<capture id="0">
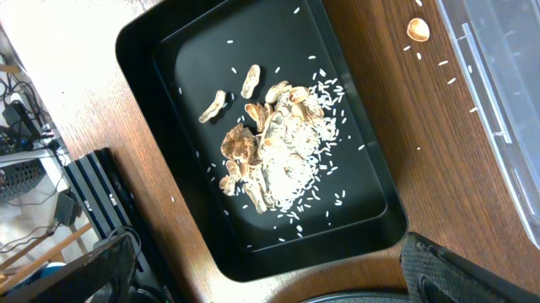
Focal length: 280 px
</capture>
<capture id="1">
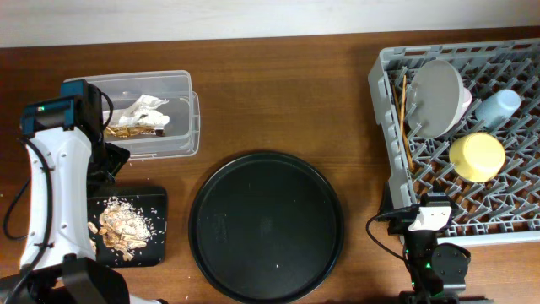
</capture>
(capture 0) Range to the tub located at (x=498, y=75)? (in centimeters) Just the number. 21.8
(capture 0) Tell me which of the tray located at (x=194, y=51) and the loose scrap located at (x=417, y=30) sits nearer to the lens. loose scrap
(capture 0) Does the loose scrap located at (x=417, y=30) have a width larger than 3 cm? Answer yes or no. No.
